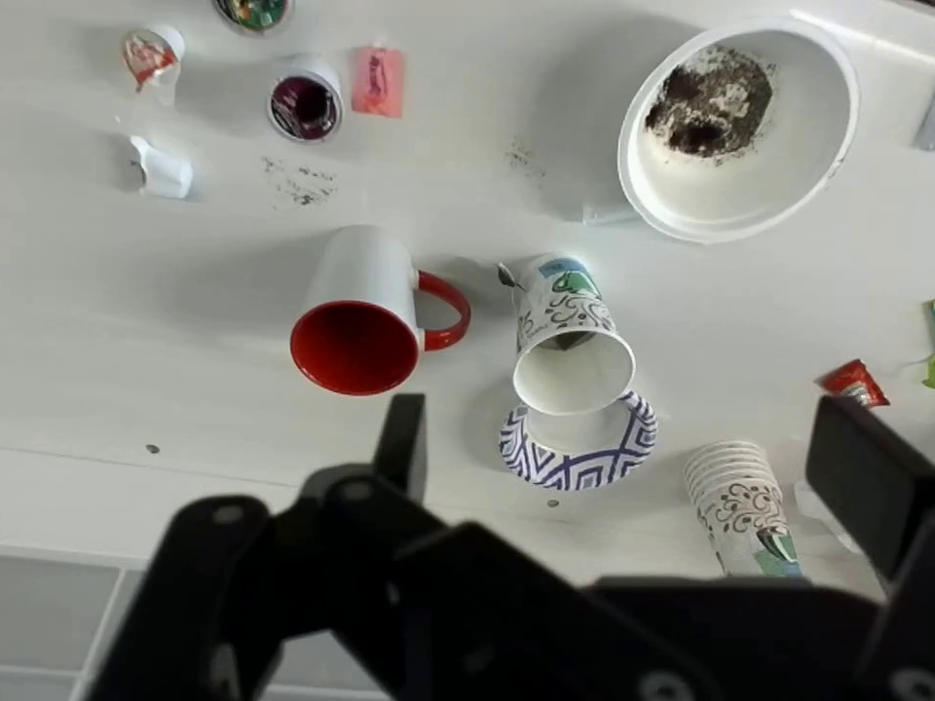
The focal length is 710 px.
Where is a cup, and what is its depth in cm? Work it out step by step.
Pixel: (357, 339)
Opposite edges: (318, 384), (413, 267)
Size in pixels = sqrt((413 - 318)**2 + (384 - 267)**2) = 151 px
Real size ~ 11.3 cm
Distance from the camera = focal length * real size / size in pixels = 710 * 11.3 / 151 = 53.1 cm
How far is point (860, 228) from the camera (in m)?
0.568
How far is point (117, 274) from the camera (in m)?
0.575
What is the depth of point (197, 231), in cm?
55.2
